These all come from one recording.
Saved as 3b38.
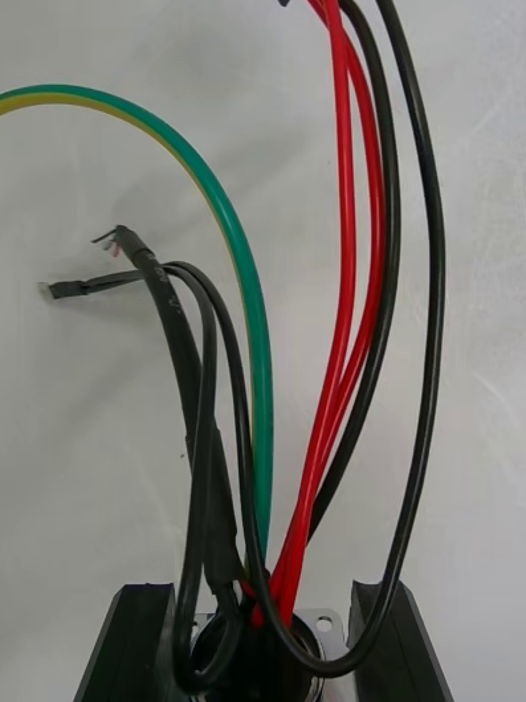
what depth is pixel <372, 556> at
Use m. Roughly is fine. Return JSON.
{"result_m": 0.17}
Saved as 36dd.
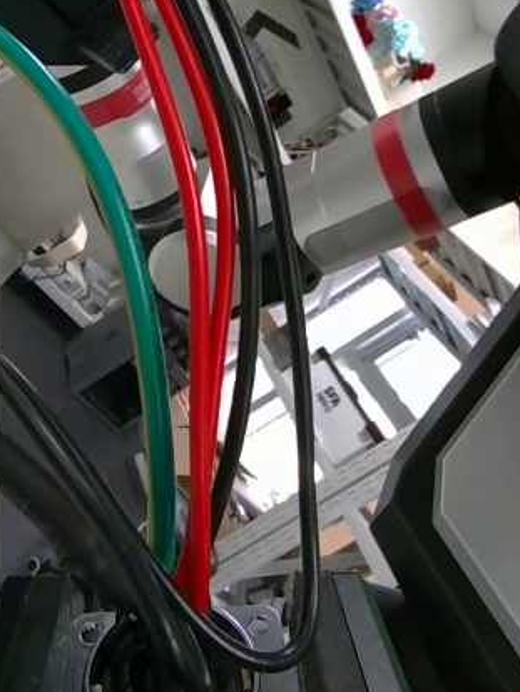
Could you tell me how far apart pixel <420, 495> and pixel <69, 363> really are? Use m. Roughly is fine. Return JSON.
{"result_m": 2.77}
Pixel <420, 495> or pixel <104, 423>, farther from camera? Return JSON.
{"result": "pixel <104, 423>"}
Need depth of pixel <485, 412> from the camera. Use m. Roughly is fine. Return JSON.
{"result_m": 0.30}
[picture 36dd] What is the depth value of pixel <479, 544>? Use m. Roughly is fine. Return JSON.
{"result_m": 0.28}
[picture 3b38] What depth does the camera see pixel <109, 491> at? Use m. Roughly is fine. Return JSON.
{"result_m": 0.19}
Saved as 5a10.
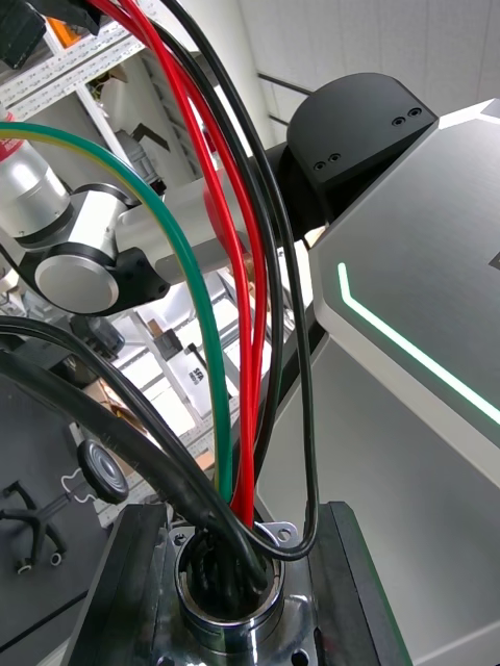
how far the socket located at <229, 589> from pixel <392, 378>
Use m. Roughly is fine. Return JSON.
{"result_m": 0.13}
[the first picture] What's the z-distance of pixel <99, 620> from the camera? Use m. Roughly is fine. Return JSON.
{"result_m": 0.20}
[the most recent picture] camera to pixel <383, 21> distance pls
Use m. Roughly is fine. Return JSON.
{"result_m": 2.51}
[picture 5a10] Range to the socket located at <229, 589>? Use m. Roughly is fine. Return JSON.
{"result_m": 0.08}
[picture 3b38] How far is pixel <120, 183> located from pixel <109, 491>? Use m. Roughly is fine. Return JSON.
{"result_m": 0.11}
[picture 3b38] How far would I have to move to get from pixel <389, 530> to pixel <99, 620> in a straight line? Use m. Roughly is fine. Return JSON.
{"result_m": 0.12}
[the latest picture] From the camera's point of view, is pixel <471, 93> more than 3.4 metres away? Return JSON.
{"result": false}
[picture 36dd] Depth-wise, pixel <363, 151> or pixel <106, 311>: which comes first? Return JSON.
{"result": "pixel <363, 151>"}
